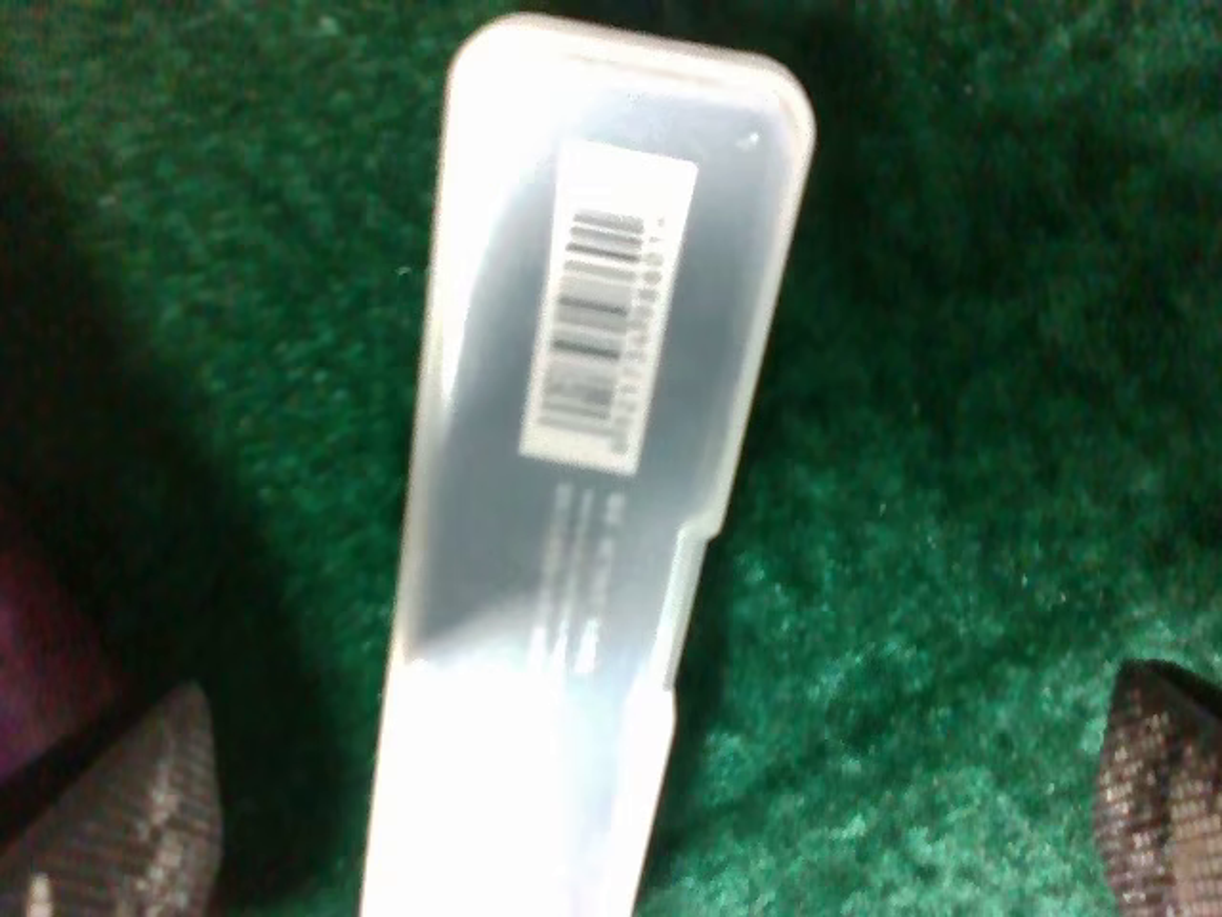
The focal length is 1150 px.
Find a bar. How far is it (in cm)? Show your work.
Pixel: (583, 476)
Endpoints: (412, 461), (729, 494)
Apparent size = √((729 − 412)² + (494 − 461)²) = 319 px
True size ≈ 3.6 cm
Distance = focal length × true size ÷ apparent size = 1150 × 3.6 ÷ 319 = 13.0 cm
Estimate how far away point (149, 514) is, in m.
0.150
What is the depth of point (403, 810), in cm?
14.8
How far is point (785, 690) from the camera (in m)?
0.156
